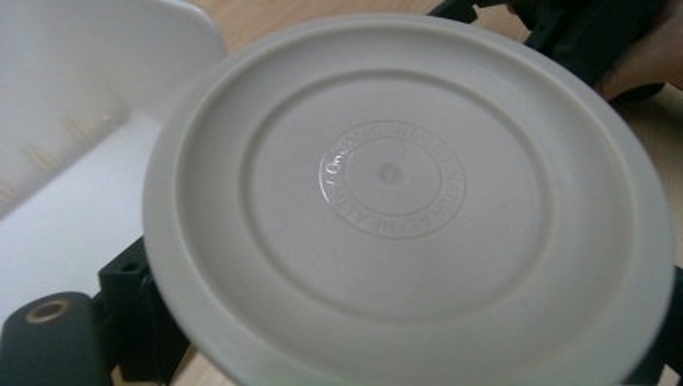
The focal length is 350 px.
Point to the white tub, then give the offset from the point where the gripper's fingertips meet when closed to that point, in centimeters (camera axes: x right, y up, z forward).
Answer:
(71, 121), offset (-16.9, 5.0, 9.2)

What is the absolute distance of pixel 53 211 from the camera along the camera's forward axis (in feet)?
0.624

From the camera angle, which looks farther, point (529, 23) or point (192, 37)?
point (529, 23)

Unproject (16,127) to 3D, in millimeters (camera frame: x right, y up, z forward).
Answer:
(-175, 35, 187)

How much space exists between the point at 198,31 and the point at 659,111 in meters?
0.272

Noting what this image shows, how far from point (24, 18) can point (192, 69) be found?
9.6cm

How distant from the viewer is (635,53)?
162mm

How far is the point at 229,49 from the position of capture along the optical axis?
0.274 m

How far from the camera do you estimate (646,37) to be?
0.526 feet

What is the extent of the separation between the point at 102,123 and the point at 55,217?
65 millimetres

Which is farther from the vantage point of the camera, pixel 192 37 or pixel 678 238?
pixel 678 238

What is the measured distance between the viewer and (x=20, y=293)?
0.165 metres

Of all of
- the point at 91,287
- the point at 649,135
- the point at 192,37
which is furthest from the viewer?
the point at 649,135

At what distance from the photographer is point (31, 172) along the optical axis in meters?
0.196

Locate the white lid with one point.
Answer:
(403, 193)

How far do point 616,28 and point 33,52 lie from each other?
0.282m

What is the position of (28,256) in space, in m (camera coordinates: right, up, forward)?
(-0.158, -0.032, 0.175)

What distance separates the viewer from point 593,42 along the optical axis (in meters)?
0.153

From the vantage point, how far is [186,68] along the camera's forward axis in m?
0.160
